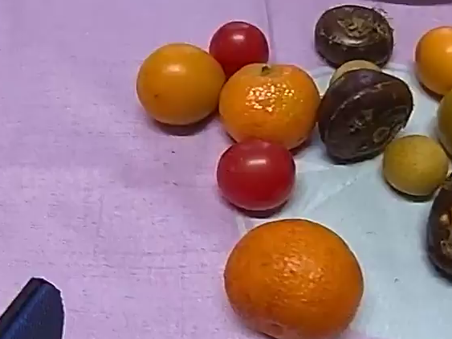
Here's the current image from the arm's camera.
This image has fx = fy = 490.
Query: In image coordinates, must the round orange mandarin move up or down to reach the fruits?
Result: Up.
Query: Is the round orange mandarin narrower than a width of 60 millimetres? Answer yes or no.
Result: Yes.
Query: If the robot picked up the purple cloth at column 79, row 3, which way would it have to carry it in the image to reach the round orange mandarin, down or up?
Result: Down.
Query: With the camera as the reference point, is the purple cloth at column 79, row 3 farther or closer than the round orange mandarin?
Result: Farther.
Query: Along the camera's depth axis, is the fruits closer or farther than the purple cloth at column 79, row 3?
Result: Closer.
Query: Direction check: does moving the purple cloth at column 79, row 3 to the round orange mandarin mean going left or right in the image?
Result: Right.
